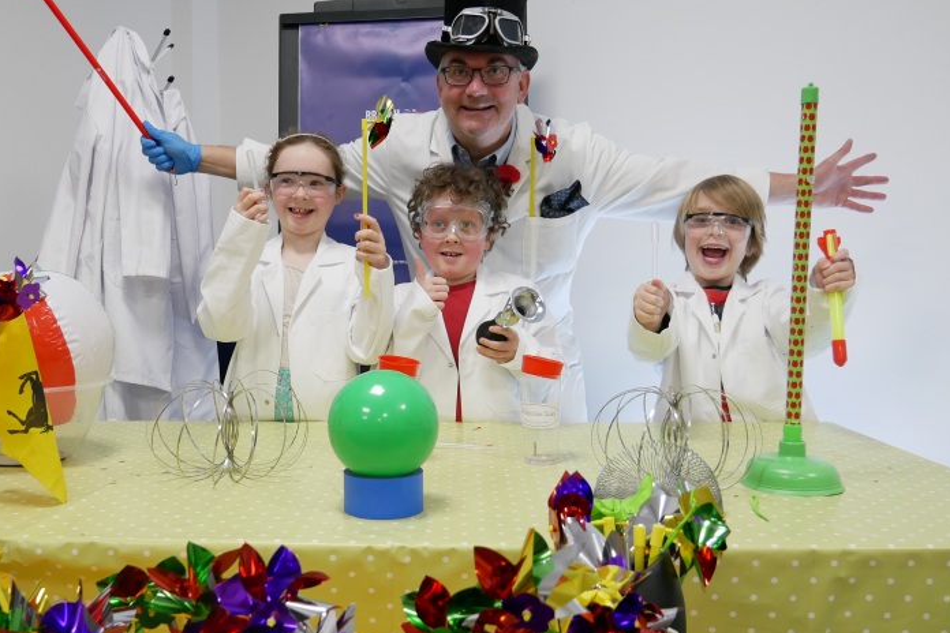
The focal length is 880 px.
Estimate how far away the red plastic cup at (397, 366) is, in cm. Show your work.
Endpoints: (378, 359), (418, 370)
True span ≈ 7.7 cm
Span in the image = √((418 - 378)² + (370 - 359)²) = 41 px
Distance from the camera = focal length · true span / span in the image = 880 · 7.7 / 41 = 165.3 cm
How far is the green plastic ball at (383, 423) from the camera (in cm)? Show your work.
Endpoints: (326, 422), (439, 422)
True span ≈ 15.4 cm
Span in the image = 439 - 326 = 113 px
Distance from the camera = focal length · true span / span in the image = 880 · 15.4 / 113 = 119.9 cm
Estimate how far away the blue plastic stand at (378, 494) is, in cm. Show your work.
Endpoints: (343, 495), (424, 494)
True span ≈ 11.1 cm
Span in the image = √((424 - 343)² + (495 - 494)²) = 81 px
Distance from the camera = focal length · true span / span in the image = 880 · 11.1 / 81 = 120.6 cm
